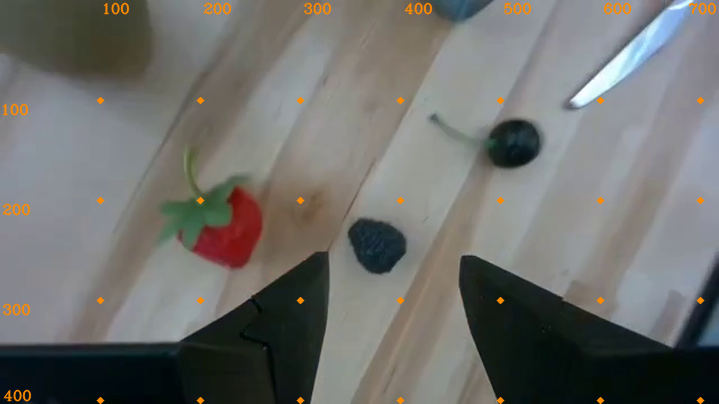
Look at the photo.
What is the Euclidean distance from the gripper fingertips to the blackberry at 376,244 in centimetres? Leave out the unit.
5.8

